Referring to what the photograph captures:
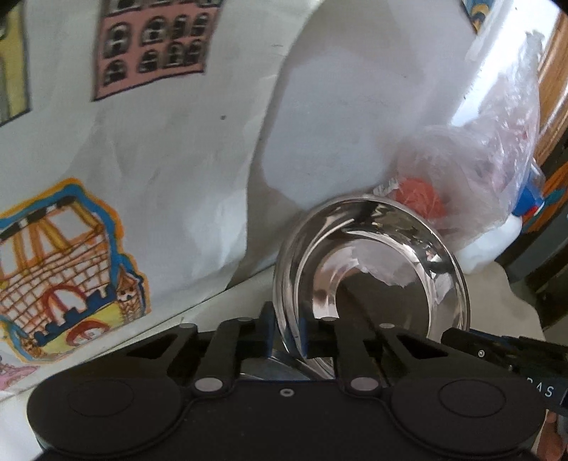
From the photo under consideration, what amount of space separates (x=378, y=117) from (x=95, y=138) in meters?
0.166

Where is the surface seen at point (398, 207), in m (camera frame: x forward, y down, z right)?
(0.203, -0.031, 0.092)

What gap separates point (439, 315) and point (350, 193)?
129 mm

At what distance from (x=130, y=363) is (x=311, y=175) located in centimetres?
14.4

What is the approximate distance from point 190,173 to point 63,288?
0.257 ft

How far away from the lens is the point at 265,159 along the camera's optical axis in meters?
0.129

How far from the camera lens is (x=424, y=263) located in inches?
8.04

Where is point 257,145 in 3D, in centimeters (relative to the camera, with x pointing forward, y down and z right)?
(11.8, -4.7, -1.4)

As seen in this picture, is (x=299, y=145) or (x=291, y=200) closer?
(x=299, y=145)

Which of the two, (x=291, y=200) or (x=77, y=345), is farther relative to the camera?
(x=291, y=200)

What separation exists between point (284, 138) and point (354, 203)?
0.093 meters

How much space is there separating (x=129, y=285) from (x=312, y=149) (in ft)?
0.406

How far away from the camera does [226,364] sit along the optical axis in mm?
68

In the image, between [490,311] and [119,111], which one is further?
[490,311]

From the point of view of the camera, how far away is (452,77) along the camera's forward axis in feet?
0.566

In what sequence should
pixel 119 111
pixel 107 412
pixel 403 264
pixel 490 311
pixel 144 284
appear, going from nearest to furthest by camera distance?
pixel 107 412 → pixel 119 111 → pixel 144 284 → pixel 403 264 → pixel 490 311

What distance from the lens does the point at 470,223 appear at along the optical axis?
19.6 cm

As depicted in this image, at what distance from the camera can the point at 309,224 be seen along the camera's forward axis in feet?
0.615

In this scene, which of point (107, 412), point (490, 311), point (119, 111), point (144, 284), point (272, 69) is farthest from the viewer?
point (490, 311)

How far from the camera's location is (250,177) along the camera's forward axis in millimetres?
132

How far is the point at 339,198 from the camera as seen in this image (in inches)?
7.76

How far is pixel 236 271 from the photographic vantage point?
0.183 meters

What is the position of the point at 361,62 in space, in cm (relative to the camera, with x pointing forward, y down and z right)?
(11.0, -9.5, 3.9)
